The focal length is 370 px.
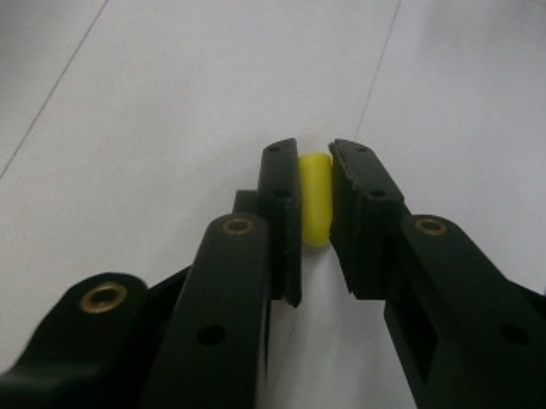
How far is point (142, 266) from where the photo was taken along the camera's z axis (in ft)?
0.339

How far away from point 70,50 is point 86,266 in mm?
69

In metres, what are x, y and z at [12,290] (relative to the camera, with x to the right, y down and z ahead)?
(-0.068, 0.023, 0.100)

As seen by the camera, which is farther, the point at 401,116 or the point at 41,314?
the point at 401,116

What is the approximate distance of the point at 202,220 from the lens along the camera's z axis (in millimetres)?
108

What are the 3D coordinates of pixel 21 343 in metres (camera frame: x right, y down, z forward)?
(-0.064, 0.036, 0.097)

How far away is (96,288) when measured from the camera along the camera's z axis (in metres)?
0.062

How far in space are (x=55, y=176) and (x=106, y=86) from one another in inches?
1.25

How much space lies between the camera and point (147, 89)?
11.7 cm

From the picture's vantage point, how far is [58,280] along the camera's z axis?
0.101m

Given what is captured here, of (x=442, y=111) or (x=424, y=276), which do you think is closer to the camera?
(x=424, y=276)

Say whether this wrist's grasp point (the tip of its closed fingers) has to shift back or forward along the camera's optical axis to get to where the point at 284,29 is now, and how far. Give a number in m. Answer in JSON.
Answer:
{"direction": "forward", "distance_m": 0.020}

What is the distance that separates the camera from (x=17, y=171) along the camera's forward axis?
108 millimetres

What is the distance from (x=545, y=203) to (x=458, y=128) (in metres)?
0.037

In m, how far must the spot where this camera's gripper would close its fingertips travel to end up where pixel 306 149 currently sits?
0.015

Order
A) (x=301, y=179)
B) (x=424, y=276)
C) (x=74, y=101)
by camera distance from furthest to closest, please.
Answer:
(x=74, y=101) > (x=301, y=179) > (x=424, y=276)

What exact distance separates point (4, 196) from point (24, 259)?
19mm

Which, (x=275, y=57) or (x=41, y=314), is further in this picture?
(x=275, y=57)

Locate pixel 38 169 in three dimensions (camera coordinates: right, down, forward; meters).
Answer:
(-0.067, -0.010, 0.108)

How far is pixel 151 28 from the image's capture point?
123mm

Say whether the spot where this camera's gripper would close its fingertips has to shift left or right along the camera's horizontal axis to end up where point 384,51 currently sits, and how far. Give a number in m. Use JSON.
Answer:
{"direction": "right", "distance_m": 0.030}

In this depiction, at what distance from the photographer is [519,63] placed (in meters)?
0.130

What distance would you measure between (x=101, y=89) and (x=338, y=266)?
0.090m

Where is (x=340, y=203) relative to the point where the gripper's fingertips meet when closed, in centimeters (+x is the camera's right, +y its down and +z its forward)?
(0.7, 0.4, -1.9)

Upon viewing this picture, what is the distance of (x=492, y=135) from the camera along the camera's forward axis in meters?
0.122

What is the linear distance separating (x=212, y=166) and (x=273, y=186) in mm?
37

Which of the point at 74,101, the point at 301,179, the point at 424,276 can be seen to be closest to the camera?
the point at 424,276
